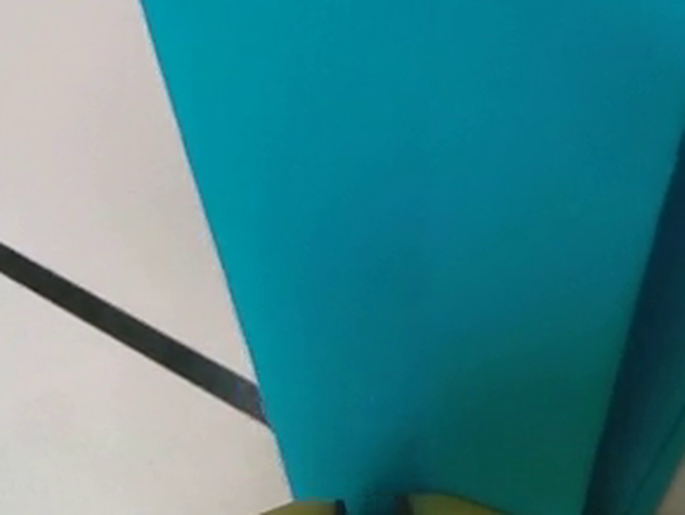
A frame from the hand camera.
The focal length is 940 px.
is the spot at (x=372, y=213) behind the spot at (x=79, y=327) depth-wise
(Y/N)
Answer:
N.
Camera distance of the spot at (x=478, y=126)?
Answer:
3.2 in.
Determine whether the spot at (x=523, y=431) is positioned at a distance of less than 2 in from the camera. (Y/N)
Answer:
N.
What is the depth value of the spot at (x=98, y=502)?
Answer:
4.7 in.
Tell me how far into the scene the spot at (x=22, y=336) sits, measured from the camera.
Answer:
4.8 in.
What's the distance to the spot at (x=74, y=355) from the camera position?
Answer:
4.6 in.
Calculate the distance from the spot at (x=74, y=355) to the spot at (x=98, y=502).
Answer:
0.7 in.
